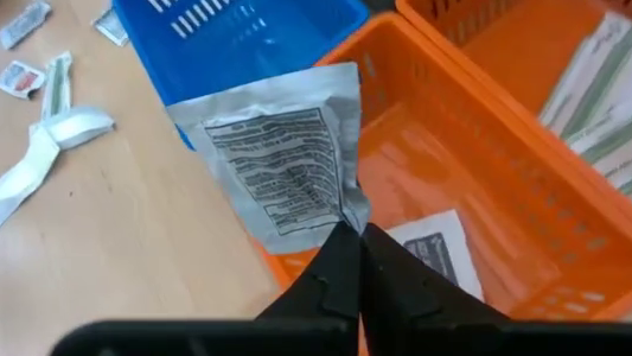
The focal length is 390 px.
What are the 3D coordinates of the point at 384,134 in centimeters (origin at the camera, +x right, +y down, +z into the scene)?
(3.9, -2.5, 22.0)

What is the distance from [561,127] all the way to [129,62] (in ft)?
1.016

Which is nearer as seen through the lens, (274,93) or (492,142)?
(274,93)

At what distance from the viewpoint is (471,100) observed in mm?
158

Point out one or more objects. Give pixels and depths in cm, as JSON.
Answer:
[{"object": "flat white packet", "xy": [439, 254], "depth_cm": 17.8}, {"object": "blue bin", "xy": [237, 19], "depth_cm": 28.9}, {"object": "silver sachet", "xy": [285, 160], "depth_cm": 10.1}]

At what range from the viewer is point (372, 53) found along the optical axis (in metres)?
0.190

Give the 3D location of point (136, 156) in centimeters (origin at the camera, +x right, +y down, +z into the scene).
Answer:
(-12.9, -1.6, 28.0)

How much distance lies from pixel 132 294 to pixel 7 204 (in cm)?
14.9

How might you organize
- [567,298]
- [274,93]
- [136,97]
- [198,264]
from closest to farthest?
[274,93], [567,298], [198,264], [136,97]

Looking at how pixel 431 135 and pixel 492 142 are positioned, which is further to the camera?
pixel 431 135

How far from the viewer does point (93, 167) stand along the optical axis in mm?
289

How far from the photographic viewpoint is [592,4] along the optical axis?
20.6cm

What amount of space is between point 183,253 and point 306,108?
17.9 centimetres

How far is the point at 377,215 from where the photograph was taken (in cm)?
20.5

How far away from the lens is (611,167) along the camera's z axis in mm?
172

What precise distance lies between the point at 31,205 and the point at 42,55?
0.501 feet

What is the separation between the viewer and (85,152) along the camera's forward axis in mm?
297

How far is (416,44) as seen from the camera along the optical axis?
17.1 cm
